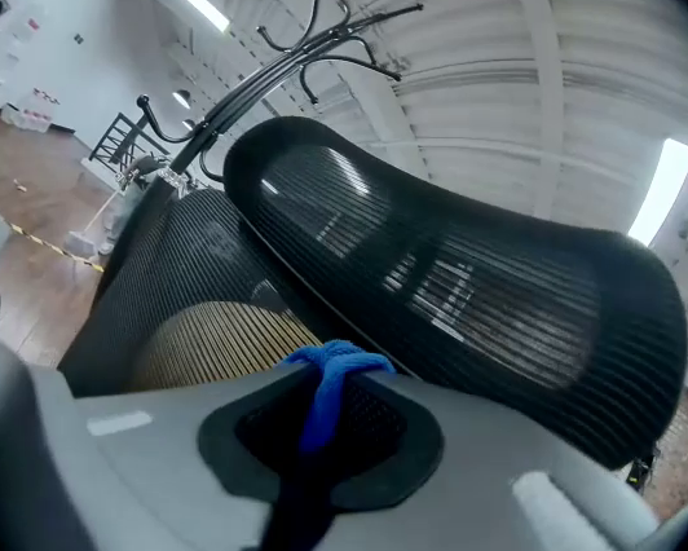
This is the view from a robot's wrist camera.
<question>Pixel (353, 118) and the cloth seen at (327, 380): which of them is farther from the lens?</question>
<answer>pixel (353, 118)</answer>
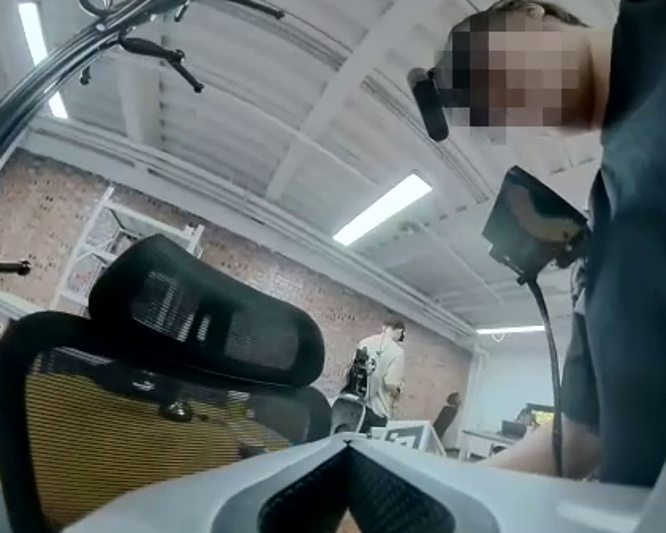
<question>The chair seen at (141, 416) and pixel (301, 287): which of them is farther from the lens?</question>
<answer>pixel (301, 287)</answer>
